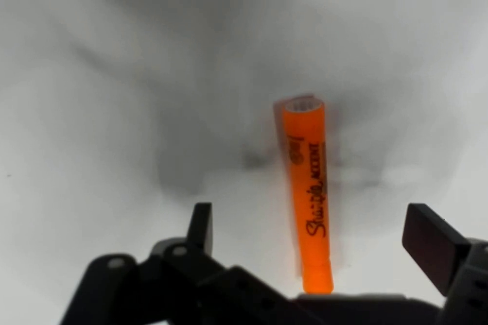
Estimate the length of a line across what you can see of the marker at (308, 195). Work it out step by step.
Real size: about 1.6 cm
Edges: (292, 196), (327, 194)
Size in pixels = sqrt((327 - 292)^2 + (196 - 194)^2) = 35 px
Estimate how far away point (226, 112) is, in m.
0.161
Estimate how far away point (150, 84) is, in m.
0.152
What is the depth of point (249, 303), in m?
0.085
